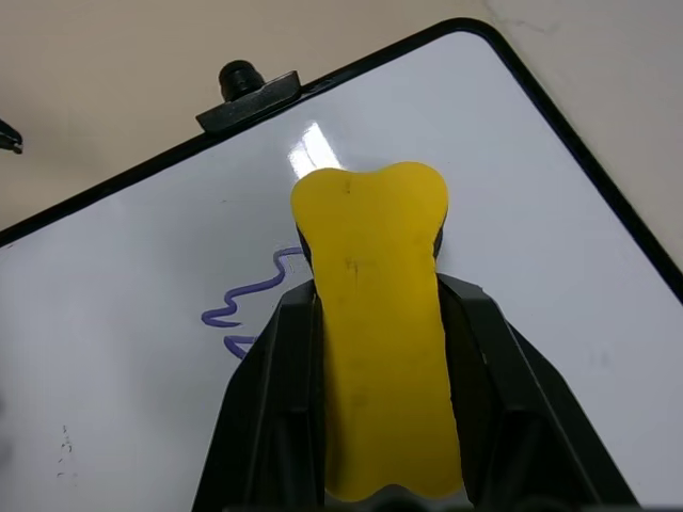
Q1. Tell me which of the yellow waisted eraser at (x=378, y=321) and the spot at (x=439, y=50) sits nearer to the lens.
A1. the yellow waisted eraser at (x=378, y=321)

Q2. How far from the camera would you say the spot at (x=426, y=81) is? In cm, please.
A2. 13.0 centimetres

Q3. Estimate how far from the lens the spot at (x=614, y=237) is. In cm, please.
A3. 11.5 centimetres

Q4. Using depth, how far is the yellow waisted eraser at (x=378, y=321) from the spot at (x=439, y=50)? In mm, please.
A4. 95 millimetres

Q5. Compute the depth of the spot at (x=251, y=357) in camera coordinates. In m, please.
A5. 0.073 metres

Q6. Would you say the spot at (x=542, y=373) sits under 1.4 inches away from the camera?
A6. no

